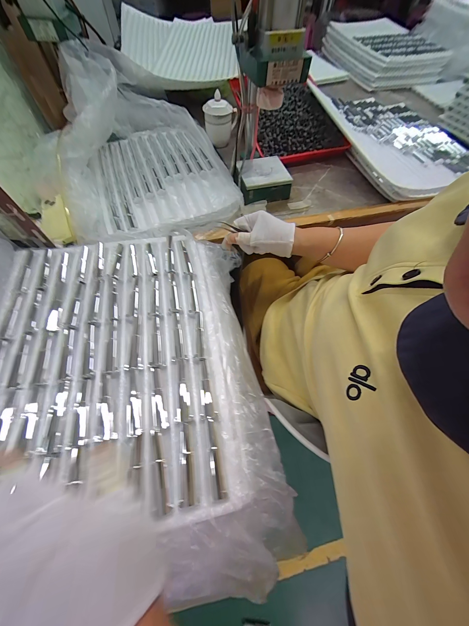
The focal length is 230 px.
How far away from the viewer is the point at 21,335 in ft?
1.063

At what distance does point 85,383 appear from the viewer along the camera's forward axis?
29.2 centimetres

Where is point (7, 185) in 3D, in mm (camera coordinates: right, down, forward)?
(-459, -258, 461)

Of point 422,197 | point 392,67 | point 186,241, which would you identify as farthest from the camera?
point 392,67

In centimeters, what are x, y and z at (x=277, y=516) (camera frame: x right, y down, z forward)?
(4.6, 21.9, 24.5)

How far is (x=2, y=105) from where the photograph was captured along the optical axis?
0.495 meters

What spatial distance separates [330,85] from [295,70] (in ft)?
3.073

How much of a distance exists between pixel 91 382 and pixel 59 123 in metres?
0.824

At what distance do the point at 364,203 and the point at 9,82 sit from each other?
910mm

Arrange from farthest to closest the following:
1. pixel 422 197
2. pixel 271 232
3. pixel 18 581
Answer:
1. pixel 422 197
2. pixel 271 232
3. pixel 18 581

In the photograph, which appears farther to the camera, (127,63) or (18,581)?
(127,63)

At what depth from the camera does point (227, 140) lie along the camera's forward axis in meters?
0.741

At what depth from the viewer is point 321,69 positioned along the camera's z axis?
107.1 centimetres

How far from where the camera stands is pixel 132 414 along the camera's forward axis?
0.903 feet

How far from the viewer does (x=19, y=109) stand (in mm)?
543

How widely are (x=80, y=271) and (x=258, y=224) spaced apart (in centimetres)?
30.3

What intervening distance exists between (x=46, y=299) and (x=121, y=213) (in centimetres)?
27.2

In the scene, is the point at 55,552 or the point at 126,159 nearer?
the point at 55,552

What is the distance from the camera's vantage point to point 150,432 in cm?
26.7

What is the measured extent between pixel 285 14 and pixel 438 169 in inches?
20.85

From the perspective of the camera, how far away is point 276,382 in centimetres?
41.3

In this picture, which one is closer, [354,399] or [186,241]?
[354,399]

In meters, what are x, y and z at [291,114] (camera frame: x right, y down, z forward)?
(0.175, -0.607, 0.698)
